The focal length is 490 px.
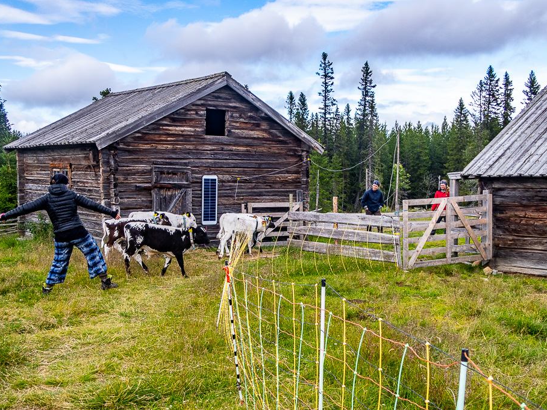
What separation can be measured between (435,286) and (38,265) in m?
9.28

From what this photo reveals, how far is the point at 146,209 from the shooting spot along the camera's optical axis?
15315mm

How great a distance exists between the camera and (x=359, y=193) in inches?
2547

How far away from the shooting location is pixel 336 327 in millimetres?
7049

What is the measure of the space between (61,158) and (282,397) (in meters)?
14.6

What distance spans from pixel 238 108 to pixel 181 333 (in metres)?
11.3

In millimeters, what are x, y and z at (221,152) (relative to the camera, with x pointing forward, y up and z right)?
(16731, 1778, -1749)

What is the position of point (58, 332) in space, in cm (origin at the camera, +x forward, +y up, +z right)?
(747, -195, -328)

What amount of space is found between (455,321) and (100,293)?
659 cm

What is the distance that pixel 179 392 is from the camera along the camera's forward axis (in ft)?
18.0

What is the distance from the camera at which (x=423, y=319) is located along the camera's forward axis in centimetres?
769

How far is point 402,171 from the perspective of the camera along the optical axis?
214 ft

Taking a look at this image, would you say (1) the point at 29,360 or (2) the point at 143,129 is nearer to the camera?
(1) the point at 29,360

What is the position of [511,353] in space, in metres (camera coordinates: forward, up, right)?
(6.69, -1.98, 3.19)

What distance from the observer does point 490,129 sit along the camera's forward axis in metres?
59.1

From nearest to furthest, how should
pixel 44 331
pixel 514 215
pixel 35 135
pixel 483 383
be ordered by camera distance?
pixel 483 383
pixel 44 331
pixel 514 215
pixel 35 135

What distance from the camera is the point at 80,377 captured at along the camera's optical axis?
19.1 ft

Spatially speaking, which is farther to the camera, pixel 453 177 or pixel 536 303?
pixel 453 177

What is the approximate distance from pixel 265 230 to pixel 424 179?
199ft

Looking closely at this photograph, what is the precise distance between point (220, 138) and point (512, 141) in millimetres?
8857

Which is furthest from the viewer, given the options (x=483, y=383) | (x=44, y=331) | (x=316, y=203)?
(x=316, y=203)

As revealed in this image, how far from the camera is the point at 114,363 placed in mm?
6269

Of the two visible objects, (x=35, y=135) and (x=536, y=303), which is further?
(x=35, y=135)
